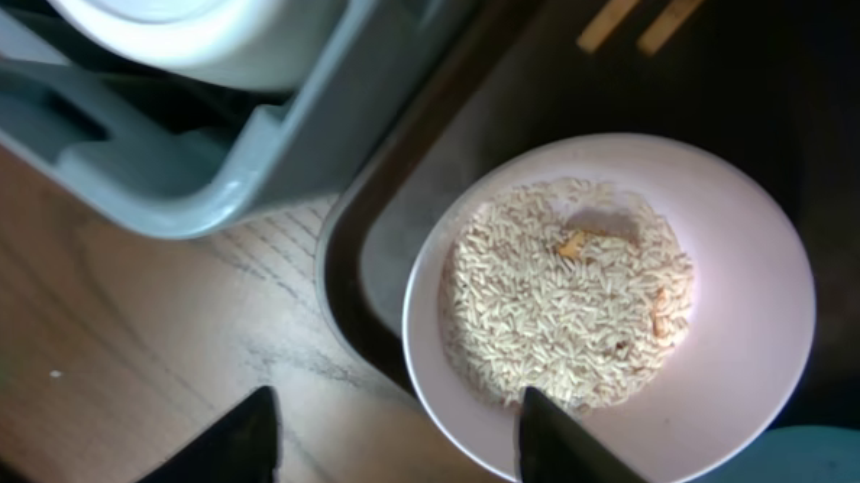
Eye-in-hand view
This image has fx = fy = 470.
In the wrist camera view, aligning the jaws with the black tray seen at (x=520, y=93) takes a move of 4.6 cm right and 5.4 cm up.
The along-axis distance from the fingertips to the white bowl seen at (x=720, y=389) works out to 5.3 cm.
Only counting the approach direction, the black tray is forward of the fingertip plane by 11.1 cm.
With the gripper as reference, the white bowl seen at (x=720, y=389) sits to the right.
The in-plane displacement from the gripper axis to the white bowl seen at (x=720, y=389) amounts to 11.0 cm right and 3.5 cm down.
